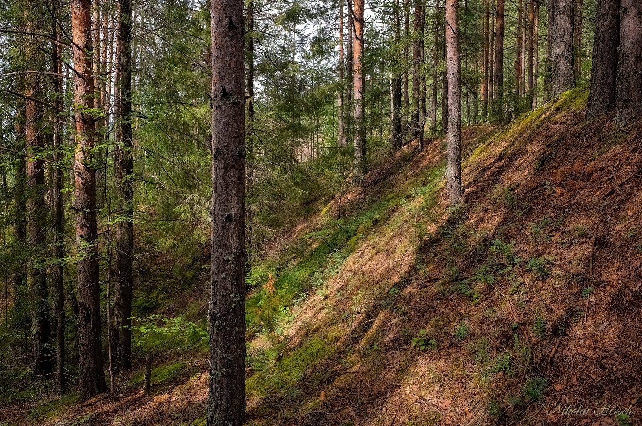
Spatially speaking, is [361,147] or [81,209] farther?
[361,147]

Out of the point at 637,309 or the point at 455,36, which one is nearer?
the point at 637,309

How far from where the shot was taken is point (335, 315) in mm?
6497

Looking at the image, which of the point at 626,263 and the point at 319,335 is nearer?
the point at 626,263

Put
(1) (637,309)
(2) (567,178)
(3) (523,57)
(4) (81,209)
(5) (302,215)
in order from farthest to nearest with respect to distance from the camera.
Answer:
(3) (523,57) → (5) (302,215) → (4) (81,209) → (2) (567,178) → (1) (637,309)

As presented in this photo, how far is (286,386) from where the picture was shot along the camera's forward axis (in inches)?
210

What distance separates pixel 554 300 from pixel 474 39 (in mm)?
18194

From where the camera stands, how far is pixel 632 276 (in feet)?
12.2

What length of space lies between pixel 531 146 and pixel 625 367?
5.25 m

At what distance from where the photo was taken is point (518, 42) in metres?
20.4

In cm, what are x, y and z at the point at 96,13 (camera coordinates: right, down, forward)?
(-630, -559, 989)

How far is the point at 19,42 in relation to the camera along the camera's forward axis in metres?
7.48

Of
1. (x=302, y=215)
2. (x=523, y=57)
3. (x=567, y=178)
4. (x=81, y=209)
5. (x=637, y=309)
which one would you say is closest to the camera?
(x=637, y=309)

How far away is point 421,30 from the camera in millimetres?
11653

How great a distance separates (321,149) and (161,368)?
9.58 metres

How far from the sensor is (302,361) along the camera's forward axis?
5825mm

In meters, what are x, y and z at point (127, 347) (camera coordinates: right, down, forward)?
(-4.94, 3.43, 9.06)

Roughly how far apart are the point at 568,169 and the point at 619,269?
2298mm

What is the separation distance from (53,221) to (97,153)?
10.6 feet

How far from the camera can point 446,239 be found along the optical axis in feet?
20.6

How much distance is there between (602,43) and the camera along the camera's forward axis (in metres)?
5.91

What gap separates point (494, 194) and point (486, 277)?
2264 millimetres

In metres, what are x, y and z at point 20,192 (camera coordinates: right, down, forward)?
(-7.11, -0.49, 8.34)
